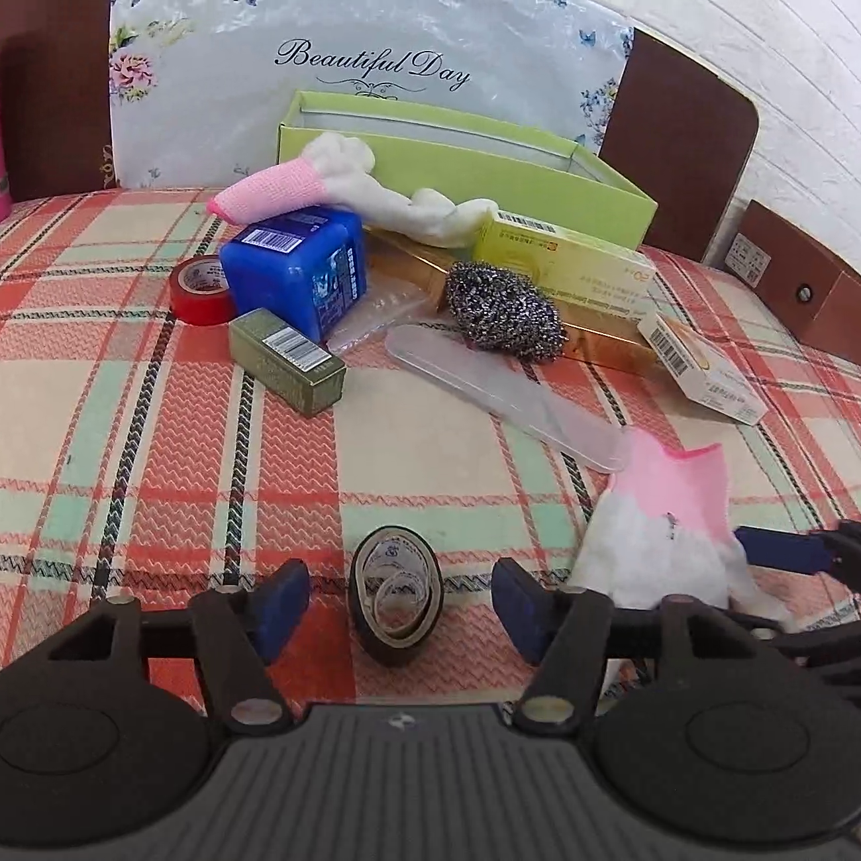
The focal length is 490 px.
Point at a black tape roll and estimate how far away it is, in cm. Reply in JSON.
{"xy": [396, 610], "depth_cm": 15.2}
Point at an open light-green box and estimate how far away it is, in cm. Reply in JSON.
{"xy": [474, 166], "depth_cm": 27.6}
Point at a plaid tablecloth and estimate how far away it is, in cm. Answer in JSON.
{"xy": [143, 464], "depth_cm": 18.5}
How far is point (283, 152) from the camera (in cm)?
25.7
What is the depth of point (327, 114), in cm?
36.0
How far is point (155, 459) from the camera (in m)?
0.189
